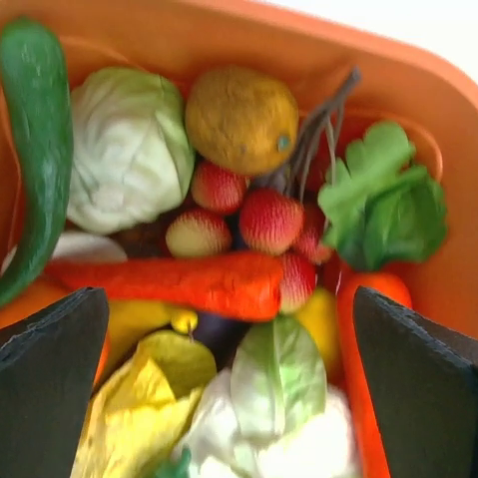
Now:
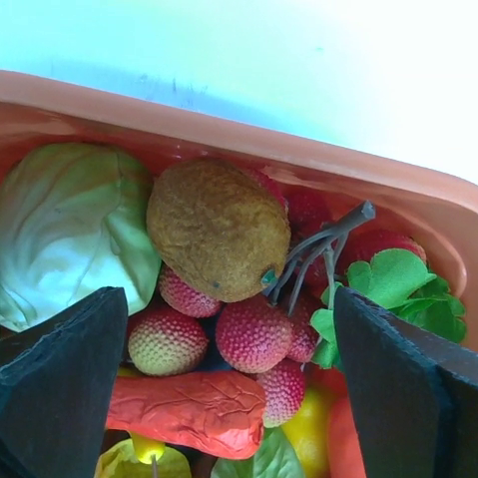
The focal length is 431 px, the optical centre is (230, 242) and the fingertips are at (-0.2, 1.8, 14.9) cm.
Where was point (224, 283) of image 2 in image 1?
[249, 146]
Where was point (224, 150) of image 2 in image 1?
[249, 24]
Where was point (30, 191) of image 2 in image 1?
[96, 93]
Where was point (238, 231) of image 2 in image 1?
[260, 100]
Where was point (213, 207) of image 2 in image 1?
[240, 83]
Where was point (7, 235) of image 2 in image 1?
[80, 118]
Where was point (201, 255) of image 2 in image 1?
[232, 123]
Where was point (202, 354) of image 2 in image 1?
[227, 245]
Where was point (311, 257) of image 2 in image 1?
[315, 140]
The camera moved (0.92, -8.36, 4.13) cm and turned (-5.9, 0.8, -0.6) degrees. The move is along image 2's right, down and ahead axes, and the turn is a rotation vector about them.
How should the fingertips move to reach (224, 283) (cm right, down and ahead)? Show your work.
Same point in image 1: (249, 146)
Lens distortion: small
Corrected for the turn = (249, 146) rotated by (5.9, -0.8, 0.6) degrees = (245, 98)
Parallax in y = 98 − 283 = -185 px
Pixels from centre = 98 − 242 = -144 px
Depth = (focal length × move down − pixels from centre × move ahead) / parallax = (431 × (-8.36) − (-144) × 4.13) / (-185) = (-3603.16 − (-594.72)) / (-185) = -3008.44 / (-185) = 16.3 cm
Right of the camera = (x − centre x) × depth / focal length = (224 − 230) × 16.3 / 431 = -0.2 cm
Down from the camera = (y − centre y) × depth / focal length = (283 − 242) × 16.3 / 431 = 1.6 cm
Offset = (right, down, depth) − fingertips = (-0.2, 1.6, 16.3) − (-0.2, 1.8, 14.9) = (0.0, -0.2, 1.4) cm
If I closed now, would that point be between the fingertips? maybe
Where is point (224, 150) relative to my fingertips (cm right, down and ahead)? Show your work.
Same point in image 1: (249, 24)
Lens distortion: small
Corrected for the turn = (249, 24) rotated by (5.9, -0.8, 0.6) degrees = (247, -35)
Parallax in y = -35 − 150 = -185 px
Pixels from centre = -35 − 242 = -277 px
Depth = (focal length × move down − pixels from centre × move ahead) / parallax = (431 × (-8.36) − (-277) × 4.13) / (-185) = (-3603.16 − (-1144.01)) / (-185) = -2459.15 / (-185) = 13.3 cm
Right of the camera = (x − centre x) × depth / focal length = (224 − 230) × 13.3 / 431 = -0.2 cm
Down from the camera = (y − centre y) × depth / focal length = (150 − 242) × 13.3 / 431 = -2.8 cm
Offset = (right, down, depth) − fingertips = (-0.2, -2.8, 13.3) − (-0.2, 1.8, 14.9) = (0.0, -4.6, -1.6) cm
If I closed now, would that point be between the fingertips? no
